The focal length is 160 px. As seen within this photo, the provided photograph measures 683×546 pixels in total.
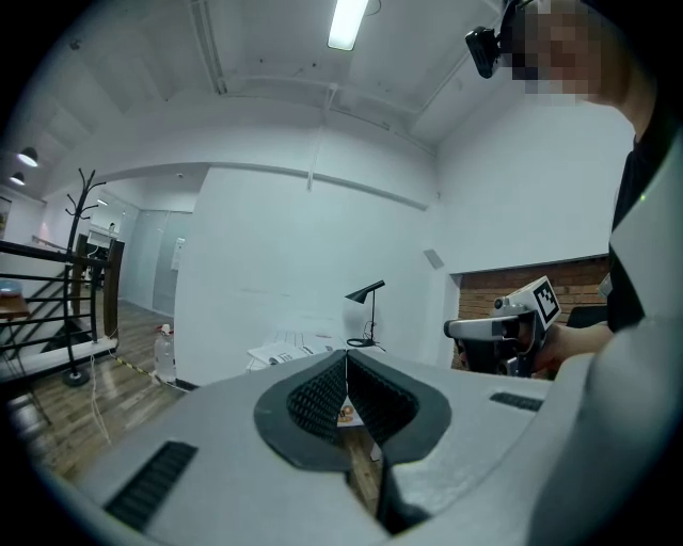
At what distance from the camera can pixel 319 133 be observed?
1.358m

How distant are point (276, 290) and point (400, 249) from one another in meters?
1.189

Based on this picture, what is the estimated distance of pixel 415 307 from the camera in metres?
1.502

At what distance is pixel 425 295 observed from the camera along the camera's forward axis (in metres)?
1.540

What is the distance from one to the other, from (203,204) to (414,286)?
2.146 m

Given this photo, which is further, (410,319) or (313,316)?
(410,319)

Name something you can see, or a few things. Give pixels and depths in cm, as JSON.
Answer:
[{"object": "lamp", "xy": [366, 292], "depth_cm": 118.0}, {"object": "open book", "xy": [287, 346], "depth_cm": 90.4}]

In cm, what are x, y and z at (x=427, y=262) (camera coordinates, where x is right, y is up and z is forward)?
(88.4, 9.9, 157.8)

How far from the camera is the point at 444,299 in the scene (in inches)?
55.37

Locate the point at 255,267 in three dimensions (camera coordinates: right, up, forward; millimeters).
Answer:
(-704, 41, 1203)

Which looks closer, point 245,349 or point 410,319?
point 245,349

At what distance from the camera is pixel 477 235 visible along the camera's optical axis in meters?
1.148

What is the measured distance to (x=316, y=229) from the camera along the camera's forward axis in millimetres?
1339

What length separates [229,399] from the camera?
0.161ft

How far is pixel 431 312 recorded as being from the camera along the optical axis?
4.951ft

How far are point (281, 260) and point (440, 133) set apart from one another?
239.6 centimetres

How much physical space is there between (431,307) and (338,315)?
973 mm
